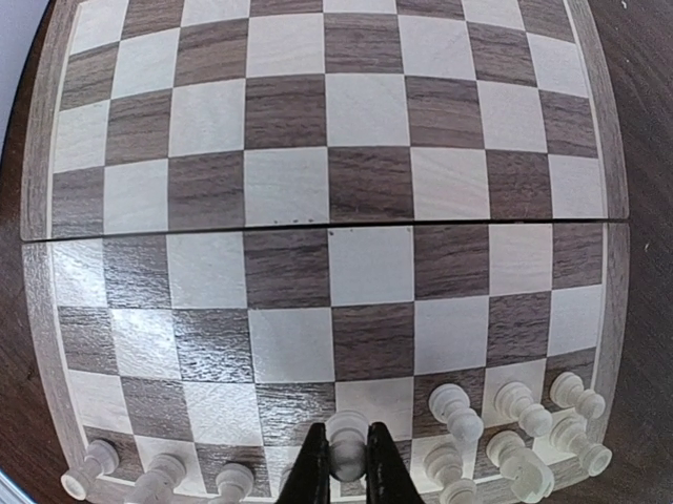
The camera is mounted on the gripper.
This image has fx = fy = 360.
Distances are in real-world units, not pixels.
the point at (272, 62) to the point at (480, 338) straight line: 135 millimeters
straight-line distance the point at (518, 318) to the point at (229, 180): 125 millimeters
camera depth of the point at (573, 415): 136 millimeters
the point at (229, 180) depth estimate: 124 millimeters
